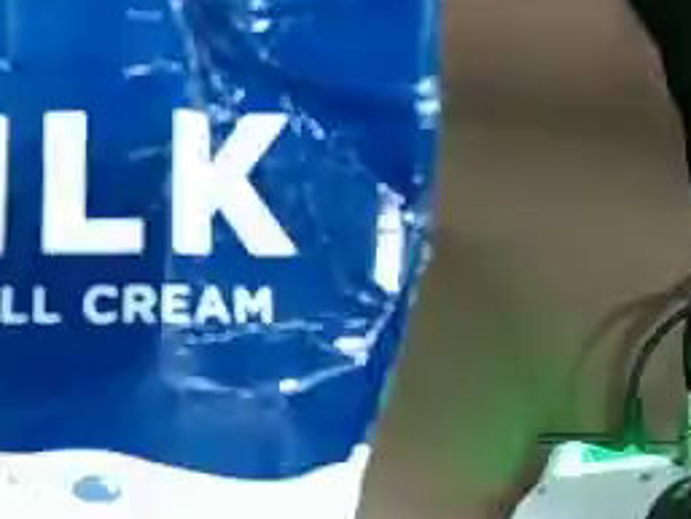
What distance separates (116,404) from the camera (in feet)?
0.24

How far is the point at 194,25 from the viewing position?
0.07 m

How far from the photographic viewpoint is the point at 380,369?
0.08m

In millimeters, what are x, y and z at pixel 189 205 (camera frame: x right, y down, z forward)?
(-11, -4, 74)

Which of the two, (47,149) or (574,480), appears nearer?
(47,149)

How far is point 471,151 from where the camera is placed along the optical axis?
0.80 m

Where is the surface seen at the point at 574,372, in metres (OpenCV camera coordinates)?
(0.159, 0.080, 0.786)

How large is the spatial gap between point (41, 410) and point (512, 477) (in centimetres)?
68.3

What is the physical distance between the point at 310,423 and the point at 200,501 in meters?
0.01

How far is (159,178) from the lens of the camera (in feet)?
0.24

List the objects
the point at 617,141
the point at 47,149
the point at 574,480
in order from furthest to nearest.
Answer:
the point at 617,141 → the point at 574,480 → the point at 47,149

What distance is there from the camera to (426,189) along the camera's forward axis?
7.9 centimetres

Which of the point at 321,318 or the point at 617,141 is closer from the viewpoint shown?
the point at 321,318

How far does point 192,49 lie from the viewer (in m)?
0.07

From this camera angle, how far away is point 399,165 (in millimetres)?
78

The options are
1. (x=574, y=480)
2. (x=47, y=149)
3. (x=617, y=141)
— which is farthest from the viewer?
(x=617, y=141)

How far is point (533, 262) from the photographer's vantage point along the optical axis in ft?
2.62

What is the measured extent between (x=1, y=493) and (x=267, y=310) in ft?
0.08

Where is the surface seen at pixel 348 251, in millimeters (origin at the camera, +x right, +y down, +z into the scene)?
(0, -1, 78)

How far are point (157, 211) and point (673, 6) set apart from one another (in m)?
0.93

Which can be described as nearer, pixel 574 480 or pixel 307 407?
pixel 307 407
